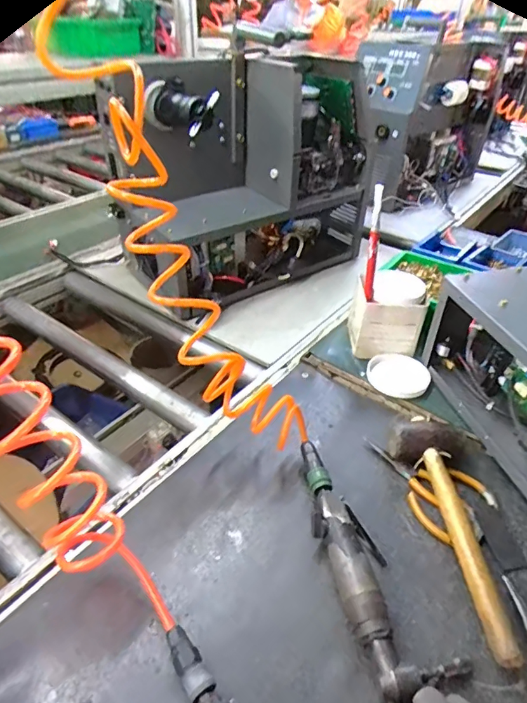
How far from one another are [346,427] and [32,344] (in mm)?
1389

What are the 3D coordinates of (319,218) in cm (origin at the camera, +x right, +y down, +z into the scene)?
(13.8, -33.0, 112.5)

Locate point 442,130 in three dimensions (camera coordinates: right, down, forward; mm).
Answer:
(600, -738, 1518)

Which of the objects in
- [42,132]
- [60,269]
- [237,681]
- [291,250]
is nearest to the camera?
[237,681]

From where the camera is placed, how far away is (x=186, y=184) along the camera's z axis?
945mm

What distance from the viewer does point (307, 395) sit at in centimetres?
74.5

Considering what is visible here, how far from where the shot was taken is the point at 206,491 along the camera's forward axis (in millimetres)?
600

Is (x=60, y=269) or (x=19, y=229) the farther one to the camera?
(x=19, y=229)

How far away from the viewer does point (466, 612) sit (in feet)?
1.58

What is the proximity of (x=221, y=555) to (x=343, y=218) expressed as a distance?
866 millimetres

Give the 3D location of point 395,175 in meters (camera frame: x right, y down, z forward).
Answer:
(0.394, -0.525, 1.351)

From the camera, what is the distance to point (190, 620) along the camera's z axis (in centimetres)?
47.2

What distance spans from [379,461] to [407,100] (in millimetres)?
1046

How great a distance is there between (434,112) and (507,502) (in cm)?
133.5

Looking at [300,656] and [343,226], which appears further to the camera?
[343,226]

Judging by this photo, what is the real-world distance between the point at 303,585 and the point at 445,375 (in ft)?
1.34

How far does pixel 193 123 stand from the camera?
698 millimetres

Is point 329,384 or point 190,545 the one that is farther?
point 329,384

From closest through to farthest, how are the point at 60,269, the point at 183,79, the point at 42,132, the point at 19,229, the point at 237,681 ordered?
the point at 237,681 → the point at 183,79 → the point at 60,269 → the point at 19,229 → the point at 42,132

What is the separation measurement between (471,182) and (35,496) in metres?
1.72

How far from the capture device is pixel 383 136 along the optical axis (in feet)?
4.23

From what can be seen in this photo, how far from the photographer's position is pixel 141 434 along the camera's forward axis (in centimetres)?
105.8

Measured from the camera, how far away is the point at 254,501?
58.4 centimetres
